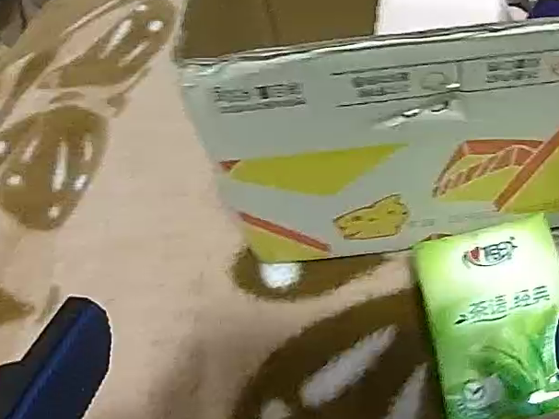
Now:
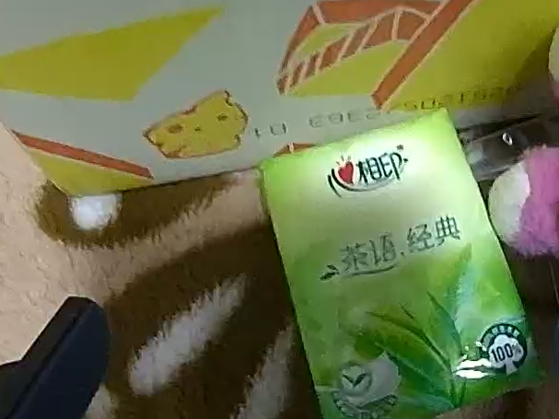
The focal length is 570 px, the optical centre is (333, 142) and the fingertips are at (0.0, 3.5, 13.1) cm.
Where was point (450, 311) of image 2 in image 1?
[540, 348]
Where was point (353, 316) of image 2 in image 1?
[474, 349]
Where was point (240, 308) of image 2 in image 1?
[390, 347]
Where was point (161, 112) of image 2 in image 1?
[350, 206]
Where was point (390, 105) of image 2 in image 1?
[506, 209]
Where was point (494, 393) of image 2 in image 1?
out of view
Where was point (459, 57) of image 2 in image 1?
[553, 177]
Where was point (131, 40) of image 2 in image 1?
[343, 158]
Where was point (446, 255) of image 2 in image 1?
[539, 310]
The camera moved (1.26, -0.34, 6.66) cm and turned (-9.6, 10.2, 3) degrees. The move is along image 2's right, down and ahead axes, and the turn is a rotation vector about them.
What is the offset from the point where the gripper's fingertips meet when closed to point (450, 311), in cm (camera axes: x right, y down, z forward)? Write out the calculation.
Match in image 1: (540, 348)
Lens distortion: too large to triangulate
Estimated depth ≈ 12.3 cm
Right of the camera ≈ 2.6 cm
Down from the camera ≈ 3.8 cm
From the fingertips = (right, down, depth) - fingertips = (2.6, 3.8, 12.3) - (0.0, 3.5, 13.1) = (2.6, 0.3, -0.8) cm
Between the fingers? maybe
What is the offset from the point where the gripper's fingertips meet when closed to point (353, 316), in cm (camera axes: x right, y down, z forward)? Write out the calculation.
Match in image 1: (474, 349)
Lens distortion: too large to triangulate
Estimated depth ≈ 12.4 cm
Right of the camera = (x - centre x) × depth / focal length = (353 - 333) × 12.4 / 570 = 0.4 cm
Down from the camera = (y - centre y) × depth / focal length = (316 - 142) × 12.4 / 570 = 3.8 cm
From the fingertips = (right, down, depth) - fingertips = (0.4, 3.8, 12.4) - (0.0, 3.5, 13.1) = (0.4, 0.3, -0.7) cm
Between the fingers? yes
